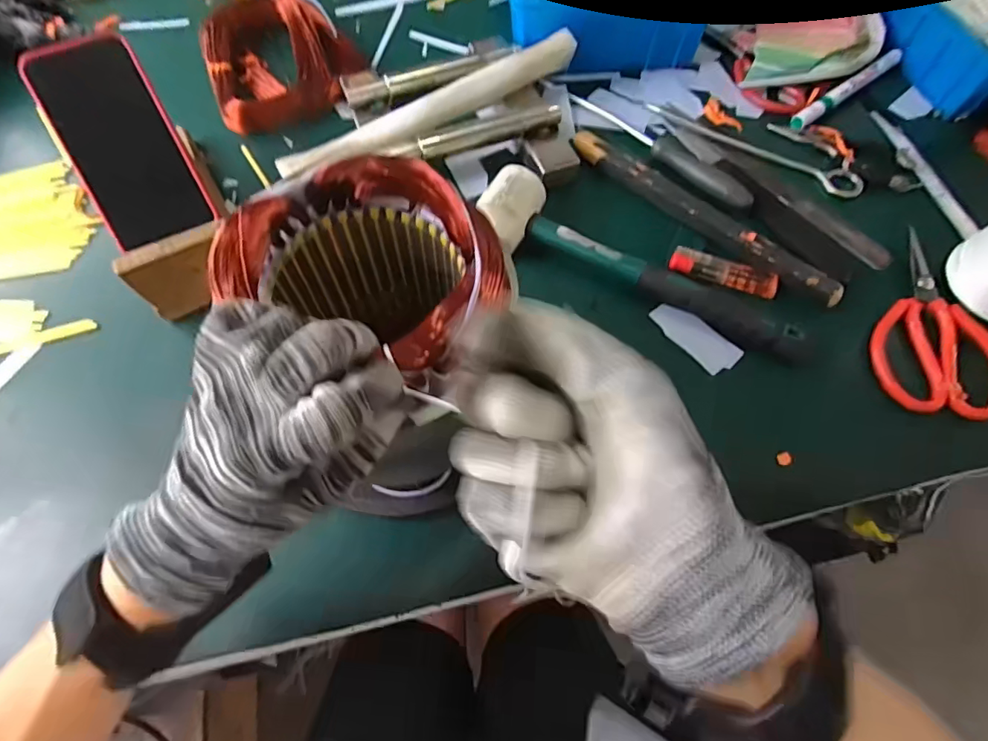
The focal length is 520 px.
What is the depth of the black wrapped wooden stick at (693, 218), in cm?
45.3
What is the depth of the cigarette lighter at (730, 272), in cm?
43.3
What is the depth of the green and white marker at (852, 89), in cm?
51.5
